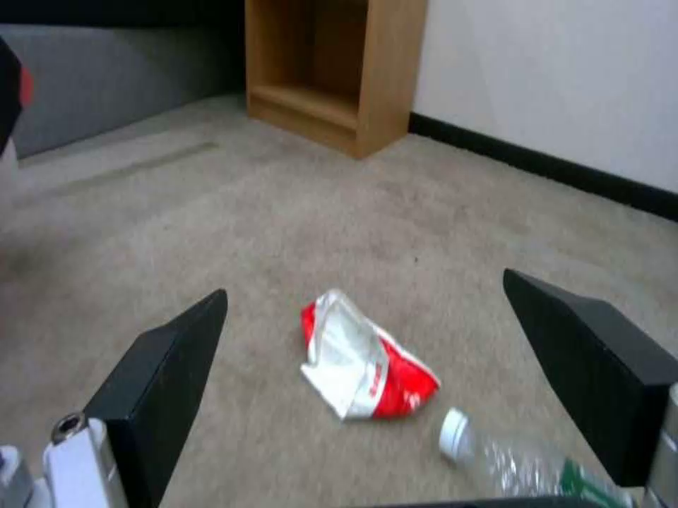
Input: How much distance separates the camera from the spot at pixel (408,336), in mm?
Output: ~445 millimetres
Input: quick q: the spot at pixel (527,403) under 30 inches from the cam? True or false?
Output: true
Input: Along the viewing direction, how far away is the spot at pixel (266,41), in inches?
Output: ~40.4 inches
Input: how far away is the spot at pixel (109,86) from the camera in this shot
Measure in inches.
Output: ~32.2 inches
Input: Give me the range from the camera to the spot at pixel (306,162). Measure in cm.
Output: ~83.7 centimetres
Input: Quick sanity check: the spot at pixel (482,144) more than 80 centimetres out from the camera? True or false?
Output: true
